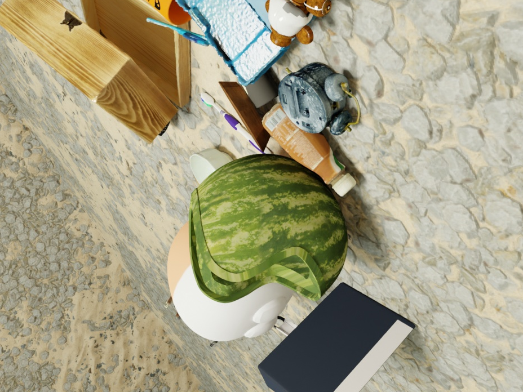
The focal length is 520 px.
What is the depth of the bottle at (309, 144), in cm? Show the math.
Opposite edges: (266, 113), (355, 185)
Actual span ≈ 17.1 cm
Span in the image = √((355 − 266)² + (185 − 113)²) = 114 px
Distance from the camera = focal length × actual span / span in the image = 520 × 17.1 / 114 = 78.0 cm
